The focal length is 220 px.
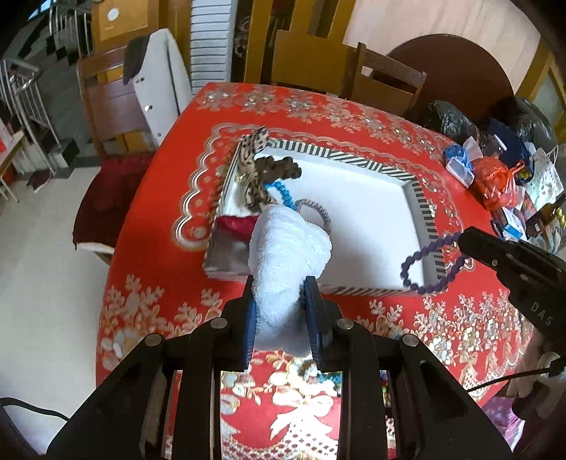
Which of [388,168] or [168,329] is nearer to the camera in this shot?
[168,329]

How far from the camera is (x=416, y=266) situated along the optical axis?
29.3 cm

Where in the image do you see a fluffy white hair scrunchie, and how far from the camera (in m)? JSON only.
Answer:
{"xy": [288, 248], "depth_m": 0.110}

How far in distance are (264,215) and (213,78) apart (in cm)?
110.6

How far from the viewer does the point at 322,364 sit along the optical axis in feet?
0.214

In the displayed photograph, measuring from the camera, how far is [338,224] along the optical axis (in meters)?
0.307

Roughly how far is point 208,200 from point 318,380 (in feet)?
0.892

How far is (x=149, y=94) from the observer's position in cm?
57.4

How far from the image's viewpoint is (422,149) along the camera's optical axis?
50.3 centimetres

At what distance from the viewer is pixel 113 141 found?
1.099 m

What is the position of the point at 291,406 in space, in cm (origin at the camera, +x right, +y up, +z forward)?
(1.2, -18.9, 18.1)

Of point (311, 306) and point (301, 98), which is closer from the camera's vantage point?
point (311, 306)

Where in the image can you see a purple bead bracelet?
(425, 258)

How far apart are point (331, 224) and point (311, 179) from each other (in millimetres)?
85

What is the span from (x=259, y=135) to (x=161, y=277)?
9.15 inches

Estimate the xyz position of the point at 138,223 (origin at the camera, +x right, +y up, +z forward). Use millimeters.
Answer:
(-198, 11, 258)

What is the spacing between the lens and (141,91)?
1.816 feet

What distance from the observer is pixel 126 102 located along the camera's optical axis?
566mm

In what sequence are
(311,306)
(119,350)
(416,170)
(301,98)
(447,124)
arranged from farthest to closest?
(447,124)
(301,98)
(416,170)
(119,350)
(311,306)
